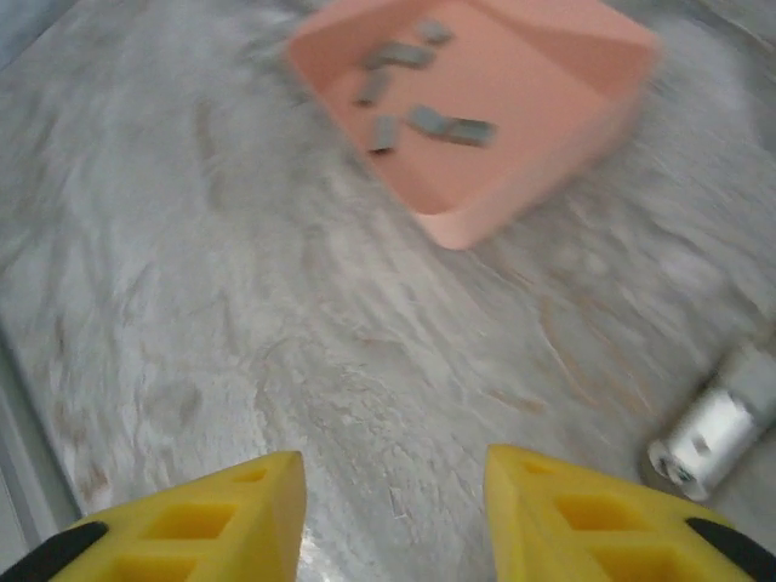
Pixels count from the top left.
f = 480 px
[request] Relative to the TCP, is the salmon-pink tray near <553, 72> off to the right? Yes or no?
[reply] yes
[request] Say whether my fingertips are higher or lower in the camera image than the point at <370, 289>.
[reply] lower
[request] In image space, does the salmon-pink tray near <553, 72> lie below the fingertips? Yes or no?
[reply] no
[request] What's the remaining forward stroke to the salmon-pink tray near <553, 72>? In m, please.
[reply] 0.222 meters
